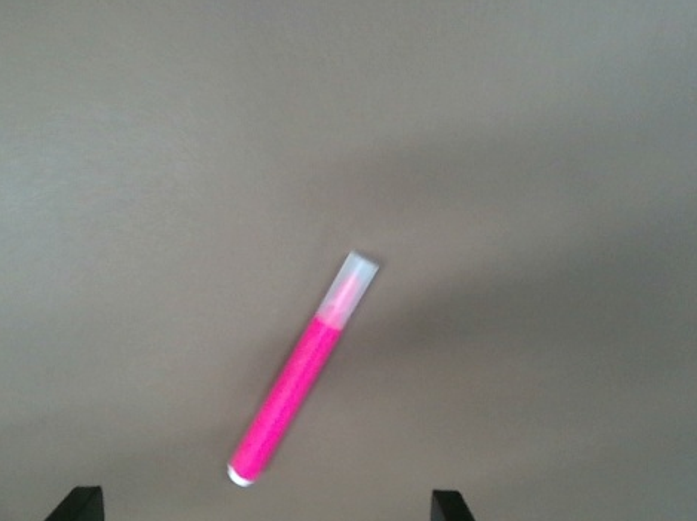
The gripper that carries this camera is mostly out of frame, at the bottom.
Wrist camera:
The approach-axis offset between the TCP and the magenta pen located at (315,345) is 13 cm.
For the jaws to point directly at the magenta pen located at (315,345), the camera frame direction is up.
With the gripper as reference, the magenta pen located at (315,345) sits to the right.
